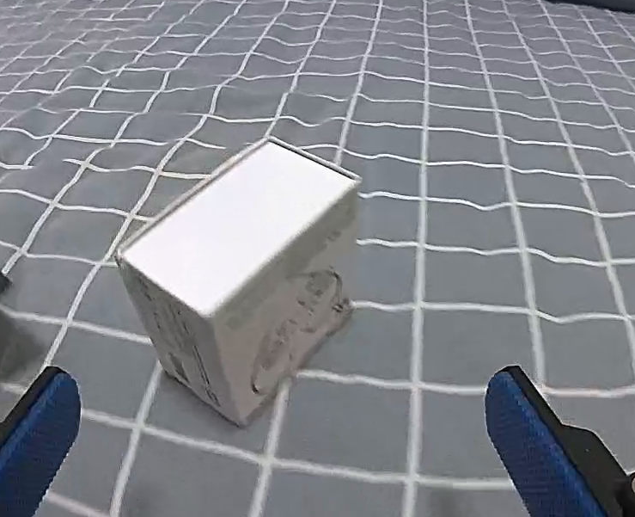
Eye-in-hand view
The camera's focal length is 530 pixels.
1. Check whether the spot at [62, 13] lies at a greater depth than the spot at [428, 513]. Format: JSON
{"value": true}
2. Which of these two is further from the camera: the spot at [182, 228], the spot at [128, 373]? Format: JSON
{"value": "spot at [128, 373]"}
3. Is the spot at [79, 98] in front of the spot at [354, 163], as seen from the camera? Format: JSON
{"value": false}
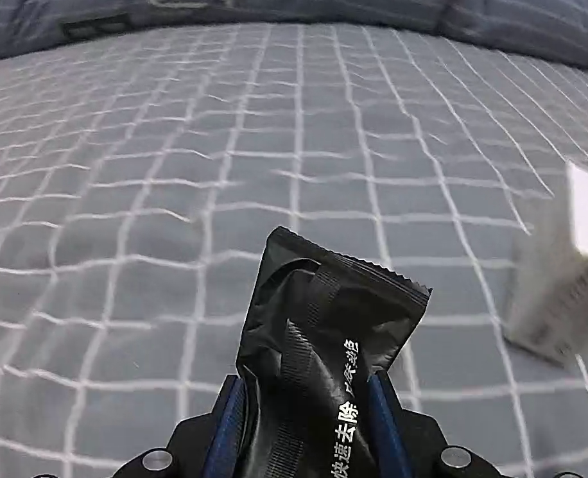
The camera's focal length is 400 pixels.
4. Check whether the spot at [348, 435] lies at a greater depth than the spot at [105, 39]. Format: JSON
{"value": false}
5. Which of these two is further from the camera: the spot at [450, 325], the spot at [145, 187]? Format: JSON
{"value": "spot at [145, 187]"}
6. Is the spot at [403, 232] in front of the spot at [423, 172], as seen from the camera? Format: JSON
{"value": true}
